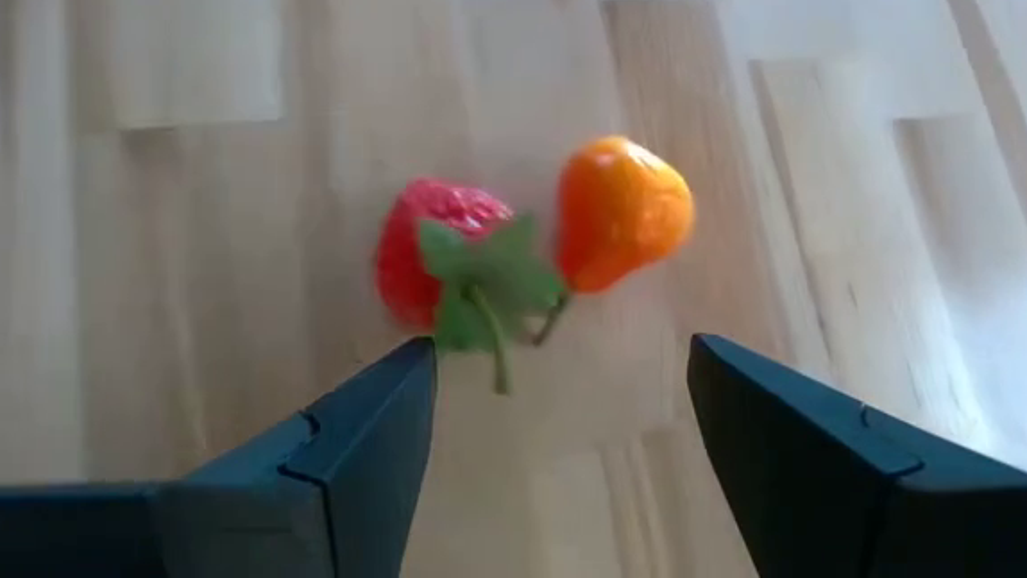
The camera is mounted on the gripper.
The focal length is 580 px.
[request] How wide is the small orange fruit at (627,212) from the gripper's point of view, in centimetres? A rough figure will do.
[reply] about 3 centimetres
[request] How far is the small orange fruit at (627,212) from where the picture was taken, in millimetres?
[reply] about 124 millimetres
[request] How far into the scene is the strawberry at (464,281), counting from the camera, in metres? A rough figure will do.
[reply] about 0.11 metres
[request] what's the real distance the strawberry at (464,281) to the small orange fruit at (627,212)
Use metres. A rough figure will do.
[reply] about 0.04 metres
